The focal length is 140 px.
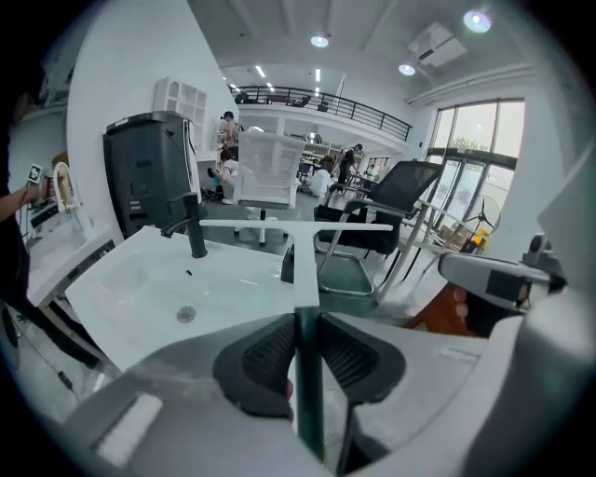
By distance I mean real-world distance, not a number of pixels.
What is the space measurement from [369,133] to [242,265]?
233.24 inches

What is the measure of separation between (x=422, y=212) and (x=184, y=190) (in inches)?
65.62

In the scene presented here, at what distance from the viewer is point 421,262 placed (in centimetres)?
155.0

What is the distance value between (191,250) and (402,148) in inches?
255.12

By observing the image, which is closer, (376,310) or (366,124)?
(376,310)

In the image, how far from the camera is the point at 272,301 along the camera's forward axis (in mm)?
290

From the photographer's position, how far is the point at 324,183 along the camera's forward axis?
2930 millimetres

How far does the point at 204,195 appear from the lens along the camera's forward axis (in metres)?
1.976

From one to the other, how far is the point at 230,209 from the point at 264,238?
2.855ft

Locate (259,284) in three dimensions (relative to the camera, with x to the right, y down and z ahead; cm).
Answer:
(-9.9, 10.7, 32.0)

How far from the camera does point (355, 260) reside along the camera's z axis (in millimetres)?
1270

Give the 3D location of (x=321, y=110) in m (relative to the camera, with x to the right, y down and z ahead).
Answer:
(0.742, -4.649, 3.935)

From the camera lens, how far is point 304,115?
12.931ft

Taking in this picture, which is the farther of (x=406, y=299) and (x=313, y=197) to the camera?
(x=313, y=197)

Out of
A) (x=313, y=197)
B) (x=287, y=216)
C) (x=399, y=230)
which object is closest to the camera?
(x=399, y=230)

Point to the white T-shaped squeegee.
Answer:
(303, 252)

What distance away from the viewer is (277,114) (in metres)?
3.921

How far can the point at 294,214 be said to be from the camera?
196.9cm
